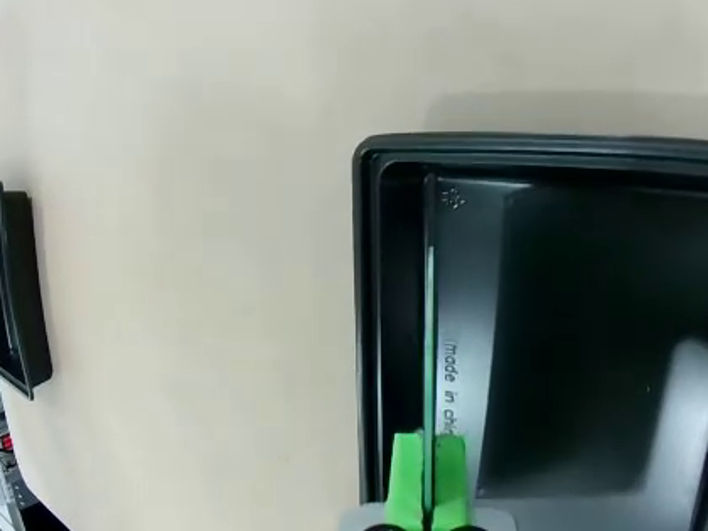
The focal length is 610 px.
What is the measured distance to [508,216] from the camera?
204 mm

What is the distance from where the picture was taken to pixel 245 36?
276 millimetres

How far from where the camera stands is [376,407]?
22.0 cm

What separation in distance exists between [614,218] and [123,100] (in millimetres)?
299

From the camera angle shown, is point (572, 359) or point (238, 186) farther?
point (238, 186)

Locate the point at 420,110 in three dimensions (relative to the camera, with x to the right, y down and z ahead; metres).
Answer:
(0.024, -0.059, 0.223)

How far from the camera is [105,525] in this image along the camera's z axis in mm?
489

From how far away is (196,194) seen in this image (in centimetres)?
31.5

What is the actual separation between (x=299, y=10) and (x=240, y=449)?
0.762 ft

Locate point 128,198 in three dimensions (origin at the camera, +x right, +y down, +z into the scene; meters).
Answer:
(-0.142, -0.043, 0.361)

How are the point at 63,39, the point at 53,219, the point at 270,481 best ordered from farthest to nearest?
the point at 53,219 > the point at 63,39 > the point at 270,481

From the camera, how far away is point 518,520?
0.22 meters

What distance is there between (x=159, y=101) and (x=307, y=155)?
0.12 metres

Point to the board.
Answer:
(432, 343)

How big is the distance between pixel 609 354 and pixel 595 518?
6.5 centimetres

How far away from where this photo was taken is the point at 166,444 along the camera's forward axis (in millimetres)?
380

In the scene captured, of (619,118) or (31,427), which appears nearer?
(619,118)

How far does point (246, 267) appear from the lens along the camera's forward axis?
0.976ft
